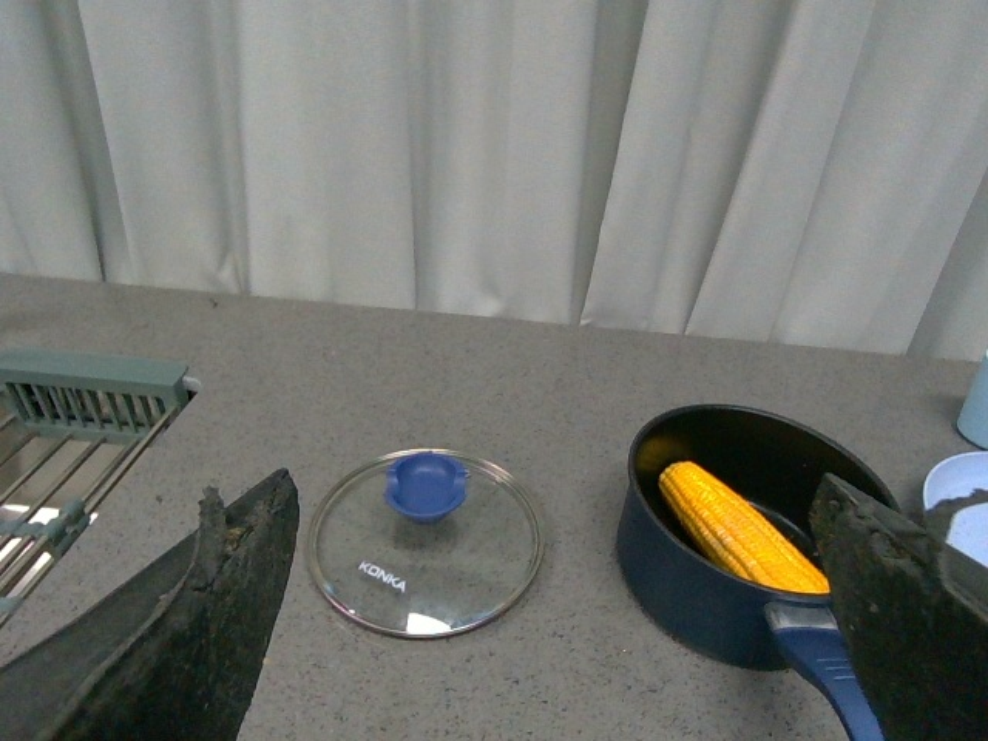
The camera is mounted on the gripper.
100 millimetres forward along the gripper axis — would that still leave it short of the lid?

Yep.

Tell me the horizontal and vertical moves to align the end effector with the lid. Measure in millimeters.

left 59; down 257

